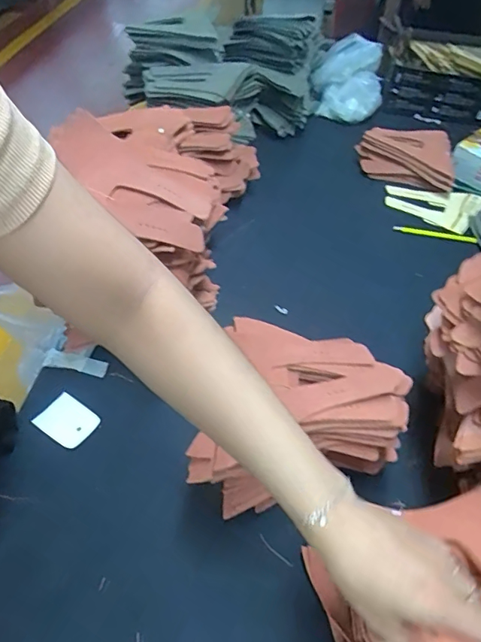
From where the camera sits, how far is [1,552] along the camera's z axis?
48.1 cm

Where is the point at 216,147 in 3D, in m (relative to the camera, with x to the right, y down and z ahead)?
(-0.042, -0.308, 0.827)

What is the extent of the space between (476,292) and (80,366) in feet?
1.614

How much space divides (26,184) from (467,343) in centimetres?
38.8

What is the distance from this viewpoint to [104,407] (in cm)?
59.1

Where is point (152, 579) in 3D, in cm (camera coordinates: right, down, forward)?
(-9.1, 26.7, 48.0)

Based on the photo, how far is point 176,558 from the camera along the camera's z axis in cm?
49.3

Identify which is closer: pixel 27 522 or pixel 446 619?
pixel 446 619

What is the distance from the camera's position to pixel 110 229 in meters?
0.299

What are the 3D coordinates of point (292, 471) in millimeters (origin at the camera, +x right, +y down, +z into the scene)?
(35, 102, 316)

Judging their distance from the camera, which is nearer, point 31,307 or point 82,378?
point 82,378

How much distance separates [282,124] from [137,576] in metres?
0.900

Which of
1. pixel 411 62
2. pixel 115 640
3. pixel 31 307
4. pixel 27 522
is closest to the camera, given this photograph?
pixel 115 640

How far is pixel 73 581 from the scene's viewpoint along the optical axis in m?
0.473

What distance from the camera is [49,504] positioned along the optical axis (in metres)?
0.517

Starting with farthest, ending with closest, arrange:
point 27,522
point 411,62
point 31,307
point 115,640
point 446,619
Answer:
point 411,62
point 31,307
point 27,522
point 115,640
point 446,619

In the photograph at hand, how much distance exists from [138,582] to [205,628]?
3.18 inches

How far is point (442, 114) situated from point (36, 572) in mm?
1173

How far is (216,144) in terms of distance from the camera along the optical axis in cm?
82.3

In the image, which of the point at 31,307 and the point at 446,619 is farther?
the point at 31,307

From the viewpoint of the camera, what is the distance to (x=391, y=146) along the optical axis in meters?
0.924

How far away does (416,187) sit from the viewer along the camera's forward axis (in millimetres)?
917

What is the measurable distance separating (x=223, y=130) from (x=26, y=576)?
0.734 metres
